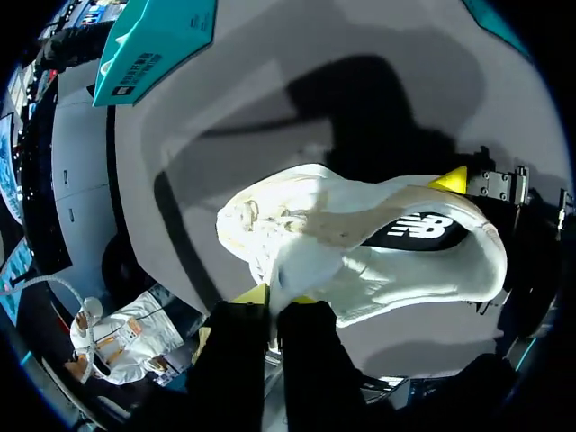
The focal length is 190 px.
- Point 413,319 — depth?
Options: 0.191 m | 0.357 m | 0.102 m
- 0.191 m
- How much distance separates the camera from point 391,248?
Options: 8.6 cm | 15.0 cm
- 15.0 cm
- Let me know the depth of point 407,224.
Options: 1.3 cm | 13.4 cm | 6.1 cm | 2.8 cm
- 13.4 cm
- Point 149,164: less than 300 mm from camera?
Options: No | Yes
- No
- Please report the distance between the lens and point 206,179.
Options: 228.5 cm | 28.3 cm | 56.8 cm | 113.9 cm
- 28.3 cm
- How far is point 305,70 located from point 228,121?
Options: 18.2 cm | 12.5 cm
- 12.5 cm
